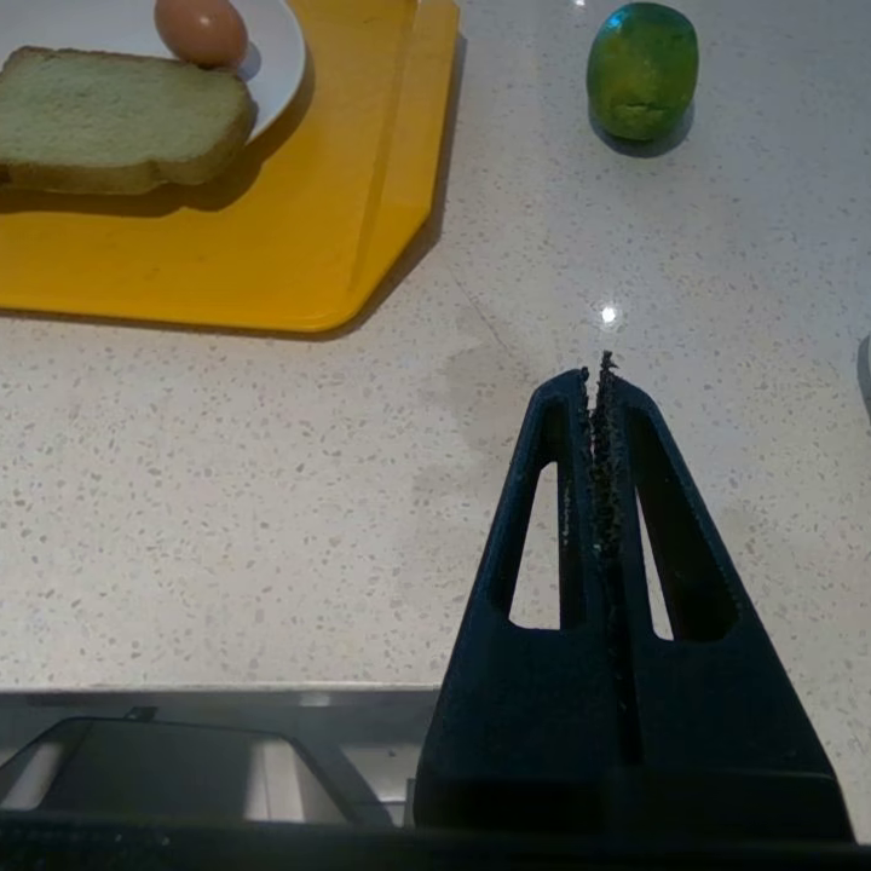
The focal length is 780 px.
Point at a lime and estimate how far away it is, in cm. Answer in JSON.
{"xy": [641, 68], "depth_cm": 41.5}
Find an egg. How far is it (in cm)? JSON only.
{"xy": [206, 46], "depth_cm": 42.4}
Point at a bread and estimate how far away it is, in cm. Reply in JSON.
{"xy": [93, 122], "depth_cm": 39.1}
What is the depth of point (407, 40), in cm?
49.0
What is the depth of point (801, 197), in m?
0.449
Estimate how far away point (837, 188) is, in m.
0.454
